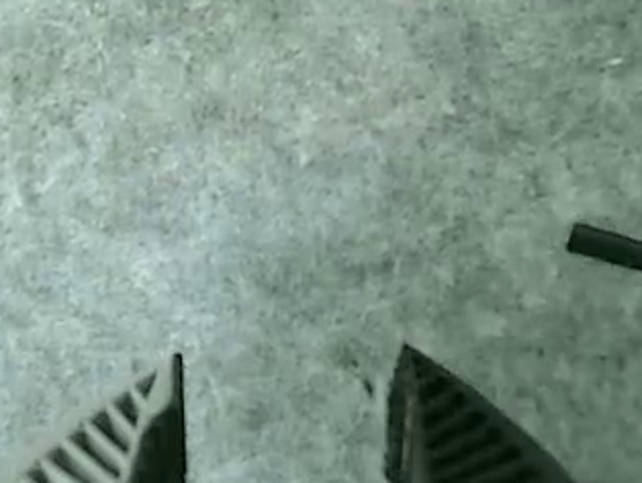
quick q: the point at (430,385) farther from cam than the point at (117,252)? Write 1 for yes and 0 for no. 0
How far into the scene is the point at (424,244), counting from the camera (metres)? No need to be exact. Around 0.16 metres.
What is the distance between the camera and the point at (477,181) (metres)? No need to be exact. 0.16 metres, roughly.
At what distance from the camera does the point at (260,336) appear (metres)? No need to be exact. Maybe 0.16 metres.
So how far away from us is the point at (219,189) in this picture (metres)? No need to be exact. About 0.17 metres.
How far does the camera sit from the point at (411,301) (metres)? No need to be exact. Close to 0.16 metres.
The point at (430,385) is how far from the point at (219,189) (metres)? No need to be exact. Close to 0.06 metres.
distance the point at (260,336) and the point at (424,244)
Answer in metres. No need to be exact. That's roughly 0.03 metres.
